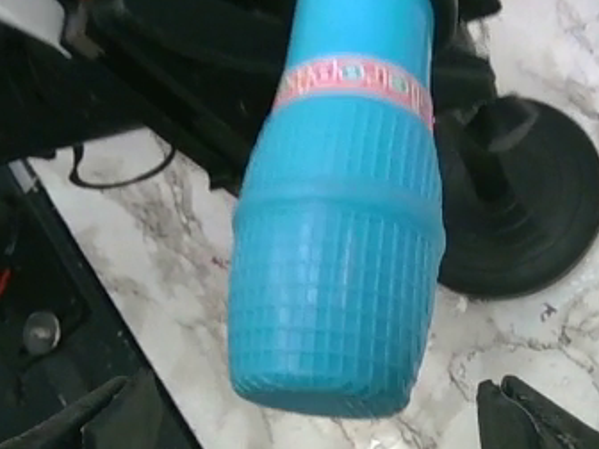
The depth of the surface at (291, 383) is 116 millimetres.
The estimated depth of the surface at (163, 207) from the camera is 469 millimetres.
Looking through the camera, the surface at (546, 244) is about 352 millimetres away.
